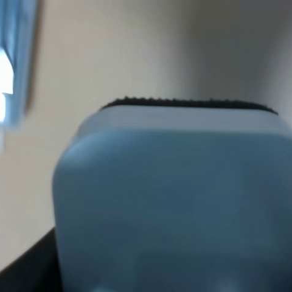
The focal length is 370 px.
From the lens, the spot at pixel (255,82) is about 0.185 m away.
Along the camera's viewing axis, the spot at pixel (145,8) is 0.173 m out.
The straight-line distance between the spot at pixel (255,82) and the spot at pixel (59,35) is 0.099 m.
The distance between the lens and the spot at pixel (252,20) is 0.176 m.
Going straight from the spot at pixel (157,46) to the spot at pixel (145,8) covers 0.018 m.
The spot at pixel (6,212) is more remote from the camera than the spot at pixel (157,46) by 0.037 m.
